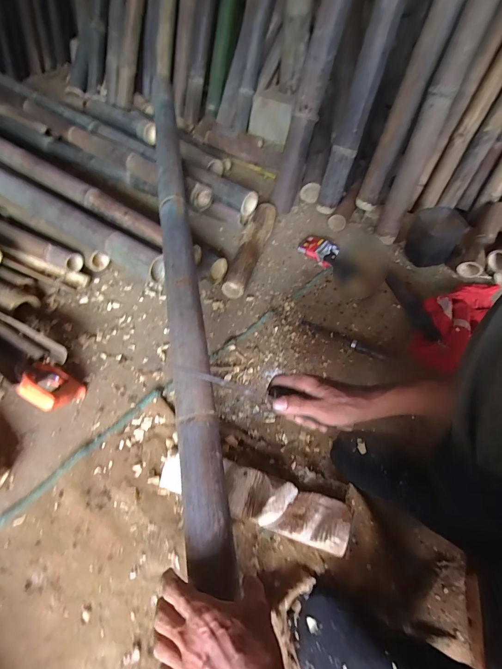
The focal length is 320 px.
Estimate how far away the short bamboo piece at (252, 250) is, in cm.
90.4
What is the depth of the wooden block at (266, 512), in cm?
52.2
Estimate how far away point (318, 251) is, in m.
0.907
